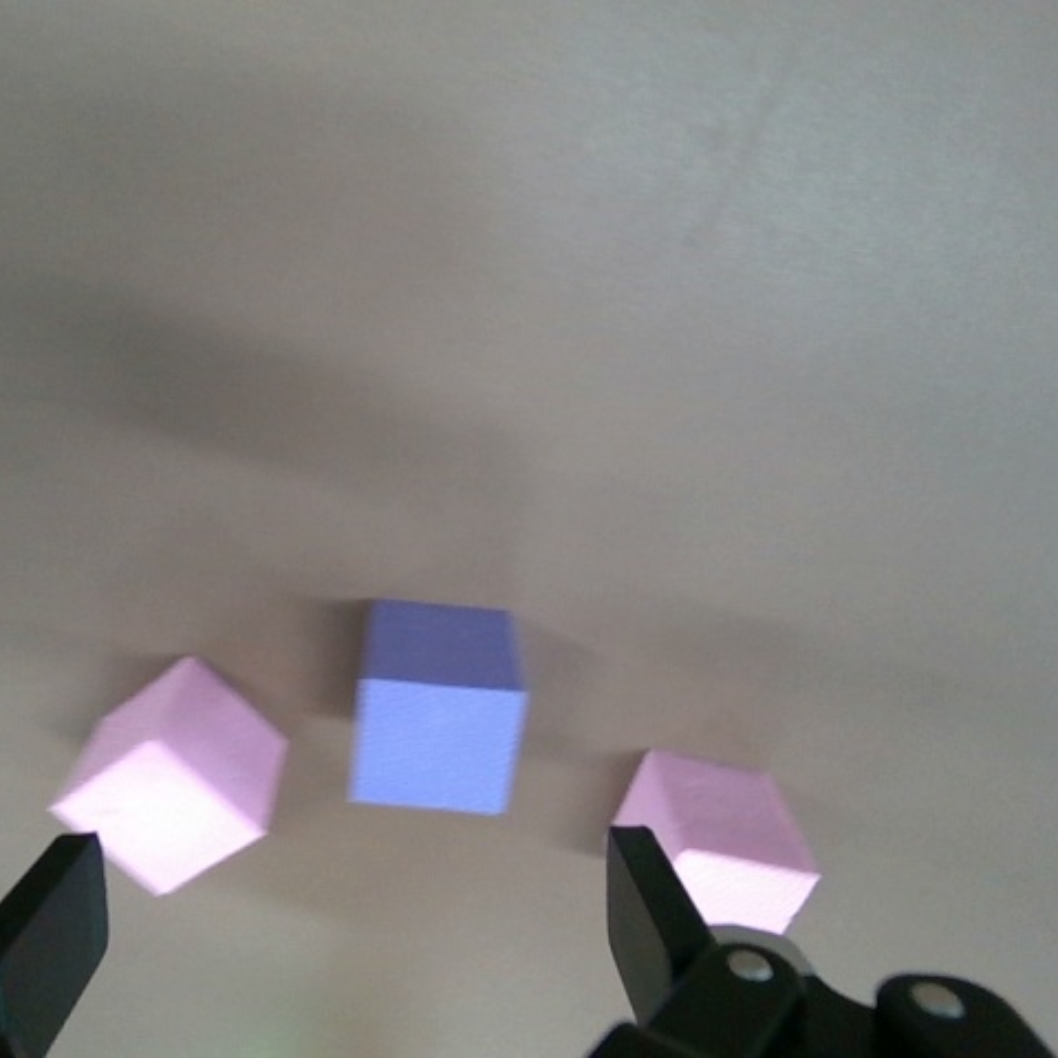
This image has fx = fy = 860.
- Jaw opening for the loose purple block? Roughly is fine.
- Measured across, the loose purple block comes to 64 millimeters.
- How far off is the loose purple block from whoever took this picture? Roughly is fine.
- The photo places the loose purple block at a depth of 321 millimeters.
